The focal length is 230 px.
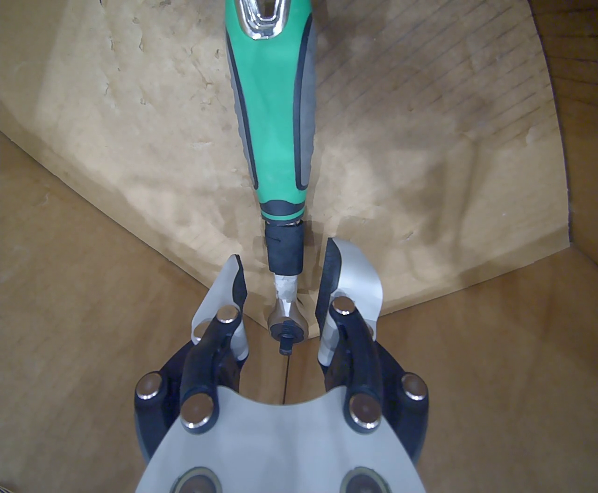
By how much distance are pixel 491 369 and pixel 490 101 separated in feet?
0.421

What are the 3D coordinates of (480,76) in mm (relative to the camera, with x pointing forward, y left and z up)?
(79, -75, 66)

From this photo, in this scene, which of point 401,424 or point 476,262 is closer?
point 401,424

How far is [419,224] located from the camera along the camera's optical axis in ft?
0.402

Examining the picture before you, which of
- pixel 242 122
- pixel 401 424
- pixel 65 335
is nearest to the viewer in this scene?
pixel 401 424

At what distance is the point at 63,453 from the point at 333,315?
12.7 cm

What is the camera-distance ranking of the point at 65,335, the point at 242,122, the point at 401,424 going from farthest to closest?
the point at 65,335 > the point at 242,122 > the point at 401,424

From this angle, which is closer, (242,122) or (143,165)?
(242,122)

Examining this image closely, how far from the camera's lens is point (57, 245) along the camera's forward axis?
11.8 centimetres

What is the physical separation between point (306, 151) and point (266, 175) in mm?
18

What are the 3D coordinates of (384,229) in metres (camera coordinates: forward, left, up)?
(0.128, -0.055, 0.010)

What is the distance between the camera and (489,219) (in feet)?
0.376

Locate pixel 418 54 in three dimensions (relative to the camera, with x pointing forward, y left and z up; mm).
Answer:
(78, -49, 72)

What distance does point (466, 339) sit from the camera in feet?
0.418

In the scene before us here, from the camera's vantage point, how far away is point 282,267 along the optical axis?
5.04 inches

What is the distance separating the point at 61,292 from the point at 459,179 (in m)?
0.206

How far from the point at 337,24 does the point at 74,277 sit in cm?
16.9

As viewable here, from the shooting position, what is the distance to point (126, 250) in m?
0.145

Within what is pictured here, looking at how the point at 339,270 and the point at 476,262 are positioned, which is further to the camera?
the point at 476,262

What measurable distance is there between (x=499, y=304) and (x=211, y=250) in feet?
0.598

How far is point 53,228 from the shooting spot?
12.0 cm

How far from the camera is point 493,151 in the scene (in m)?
0.094

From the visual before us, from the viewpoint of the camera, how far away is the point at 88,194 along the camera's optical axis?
0.136 m
